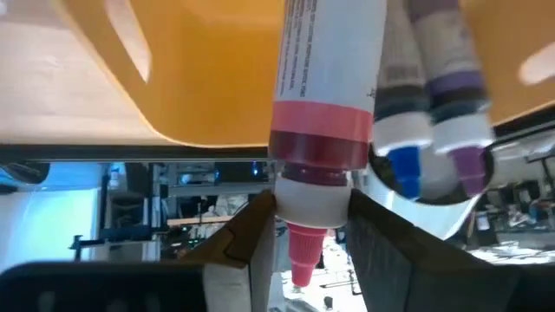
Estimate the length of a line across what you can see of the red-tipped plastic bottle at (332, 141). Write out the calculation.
Real size ≈ 3.4 cm
Opposite edges: (271, 135), (368, 146)
Size in the image = sqrt((368 - 271)^2 + (146 - 135)^2) = 98 px
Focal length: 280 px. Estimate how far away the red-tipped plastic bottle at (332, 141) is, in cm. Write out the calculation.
Distance from the camera = focal length * real size / size in the image = 280 * 3.4 / 98 = 9.7 cm
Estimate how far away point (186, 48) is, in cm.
15.6
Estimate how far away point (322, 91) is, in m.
0.090
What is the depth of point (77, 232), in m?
3.258
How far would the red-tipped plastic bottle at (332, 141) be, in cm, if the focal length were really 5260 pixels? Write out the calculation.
Distance from the camera = focal length * real size / size in the image = 5260 * 3.4 / 98 = 182.5 cm
